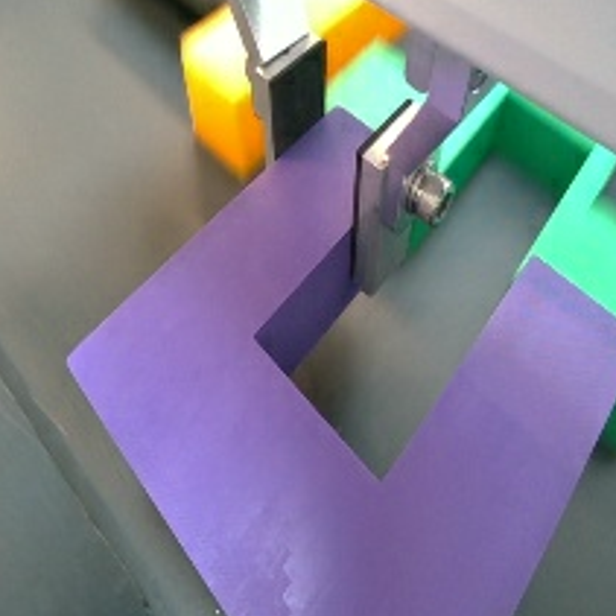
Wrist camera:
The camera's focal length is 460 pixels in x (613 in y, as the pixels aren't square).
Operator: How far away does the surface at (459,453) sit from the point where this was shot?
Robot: Around 102 millimetres
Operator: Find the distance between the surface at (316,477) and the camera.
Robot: Around 99 millimetres
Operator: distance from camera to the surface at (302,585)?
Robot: Around 89 millimetres
